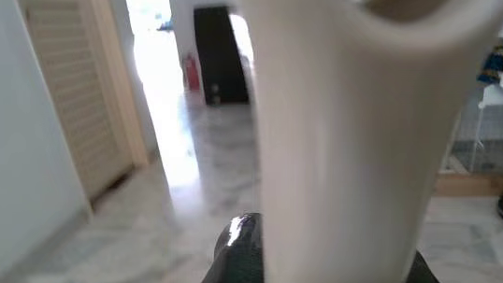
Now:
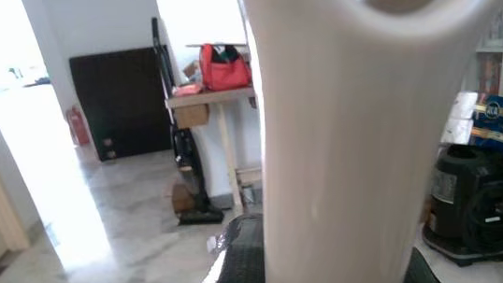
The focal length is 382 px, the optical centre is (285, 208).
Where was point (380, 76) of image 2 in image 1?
moved
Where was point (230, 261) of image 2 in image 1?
on the gripper
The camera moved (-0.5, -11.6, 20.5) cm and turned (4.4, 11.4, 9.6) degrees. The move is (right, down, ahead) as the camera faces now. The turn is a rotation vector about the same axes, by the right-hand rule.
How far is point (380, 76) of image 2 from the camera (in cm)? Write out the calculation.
Same point in image 1: it moved, so can't triangulate
Depth by eye ≈ 5.2 cm
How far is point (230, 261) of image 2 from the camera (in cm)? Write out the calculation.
Same point in image 1: it moves with the camera, so can't triangulate
Depth by eye ≈ 6.9 cm
